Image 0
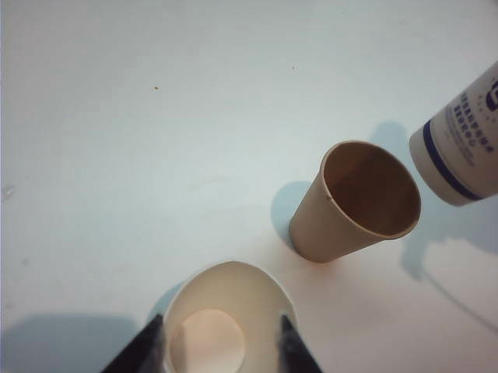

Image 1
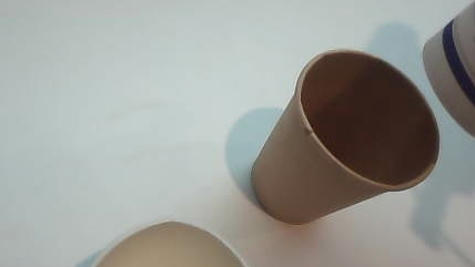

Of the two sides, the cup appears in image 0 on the right.
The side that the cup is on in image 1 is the right.
